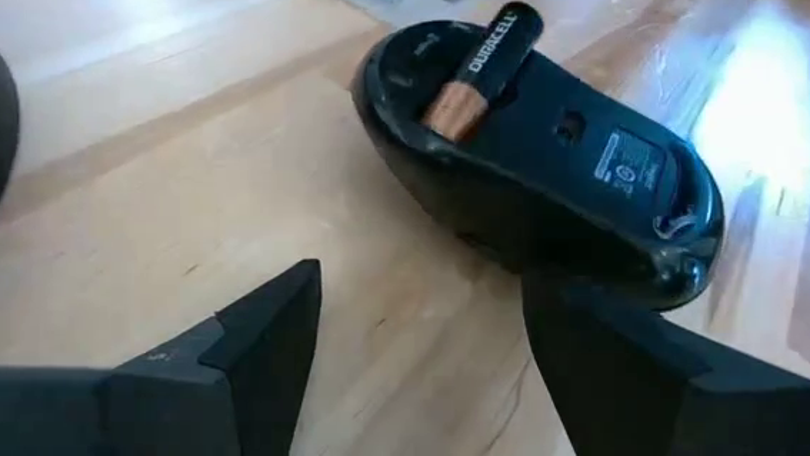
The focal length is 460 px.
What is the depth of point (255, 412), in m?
0.066
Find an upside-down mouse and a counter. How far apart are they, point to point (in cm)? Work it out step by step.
Upside-down mouse: at (549, 156), depth ≈ 11.9 cm
Counter: at (163, 185), depth ≈ 13.5 cm
Offset in the image plane ≈ 10.7 cm
Depth offset = 13.5 − 11.9 = 1.6 cm
Total distance = √(offset in the image plane² + depth offset²) = √(10.7² + 1.6²) = 10.8 cm
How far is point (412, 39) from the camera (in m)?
0.138
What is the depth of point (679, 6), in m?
0.281
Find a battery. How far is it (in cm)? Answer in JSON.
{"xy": [482, 66], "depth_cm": 12.6}
